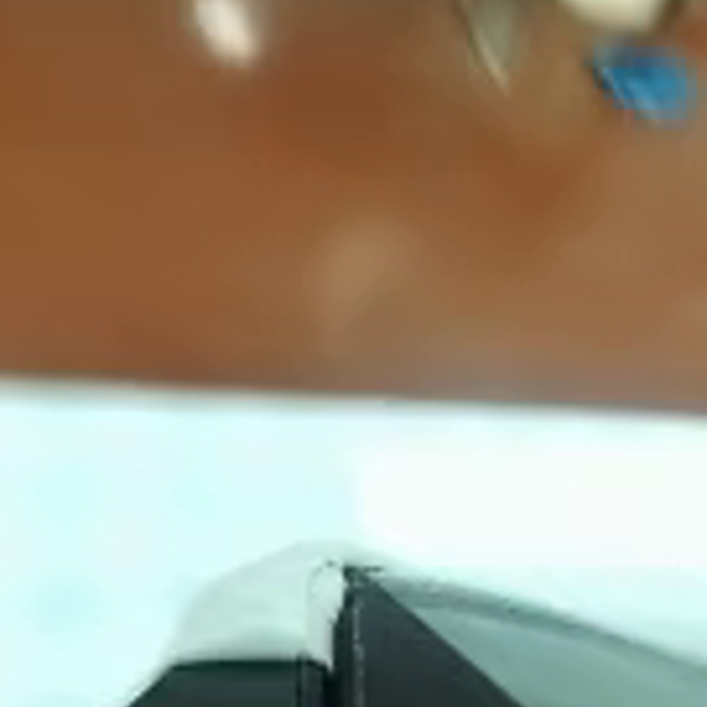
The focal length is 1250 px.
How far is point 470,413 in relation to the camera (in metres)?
0.842

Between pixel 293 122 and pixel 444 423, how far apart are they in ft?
1.043

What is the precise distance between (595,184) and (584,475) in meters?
0.328

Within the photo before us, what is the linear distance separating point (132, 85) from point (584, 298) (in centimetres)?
39.1

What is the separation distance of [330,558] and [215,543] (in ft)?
0.223

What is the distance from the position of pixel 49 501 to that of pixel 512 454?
11.94 inches

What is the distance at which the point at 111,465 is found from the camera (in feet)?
2.410

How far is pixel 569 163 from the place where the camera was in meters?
1.078

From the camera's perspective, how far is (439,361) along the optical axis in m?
0.868

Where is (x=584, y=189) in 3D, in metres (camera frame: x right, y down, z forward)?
(0.194, -0.137, 1.057)

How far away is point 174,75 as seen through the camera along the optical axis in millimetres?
1019

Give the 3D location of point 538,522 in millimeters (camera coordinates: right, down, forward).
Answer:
(118, 108, 792)

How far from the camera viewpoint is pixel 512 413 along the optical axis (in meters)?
0.853

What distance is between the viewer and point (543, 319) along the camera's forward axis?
92.7 cm

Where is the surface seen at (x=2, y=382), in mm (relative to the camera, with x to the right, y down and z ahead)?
(-213, 17, 758)

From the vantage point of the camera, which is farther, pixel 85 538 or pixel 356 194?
pixel 356 194

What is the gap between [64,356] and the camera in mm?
785

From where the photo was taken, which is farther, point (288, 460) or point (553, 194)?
point (553, 194)

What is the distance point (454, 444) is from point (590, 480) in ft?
0.311

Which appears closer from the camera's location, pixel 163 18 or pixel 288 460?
pixel 288 460

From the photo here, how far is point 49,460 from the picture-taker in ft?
2.387
